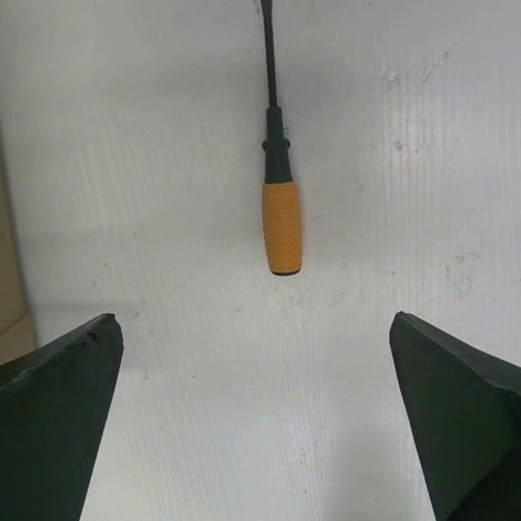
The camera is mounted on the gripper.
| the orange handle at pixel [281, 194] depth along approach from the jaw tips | 12 cm. |
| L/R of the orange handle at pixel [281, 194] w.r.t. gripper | Right. |
